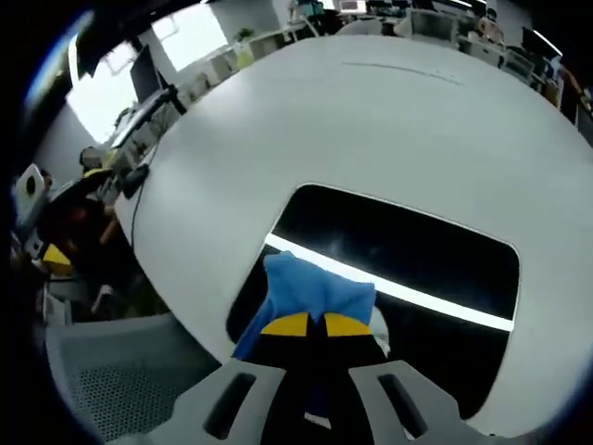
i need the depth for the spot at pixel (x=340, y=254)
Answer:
14.6cm
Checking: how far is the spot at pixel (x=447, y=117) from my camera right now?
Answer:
19.8cm
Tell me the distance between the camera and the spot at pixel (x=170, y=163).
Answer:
31.6cm
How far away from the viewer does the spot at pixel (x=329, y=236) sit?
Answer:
15.5cm
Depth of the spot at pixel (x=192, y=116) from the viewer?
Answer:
43.0cm
